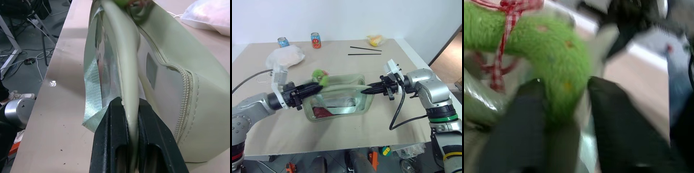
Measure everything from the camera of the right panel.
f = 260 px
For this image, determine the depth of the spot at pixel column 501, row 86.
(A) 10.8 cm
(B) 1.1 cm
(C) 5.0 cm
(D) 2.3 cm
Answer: (A) 10.8 cm
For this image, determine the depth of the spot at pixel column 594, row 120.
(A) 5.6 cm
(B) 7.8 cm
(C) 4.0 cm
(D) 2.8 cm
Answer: (B) 7.8 cm
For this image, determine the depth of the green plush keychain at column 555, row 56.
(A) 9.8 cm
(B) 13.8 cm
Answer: (A) 9.8 cm
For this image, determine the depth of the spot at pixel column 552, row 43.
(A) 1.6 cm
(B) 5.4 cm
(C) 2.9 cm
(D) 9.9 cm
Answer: (D) 9.9 cm
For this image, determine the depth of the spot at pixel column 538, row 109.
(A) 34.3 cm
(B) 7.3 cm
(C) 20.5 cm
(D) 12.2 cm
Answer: (B) 7.3 cm
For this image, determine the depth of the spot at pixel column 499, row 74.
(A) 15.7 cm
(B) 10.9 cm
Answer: (B) 10.9 cm
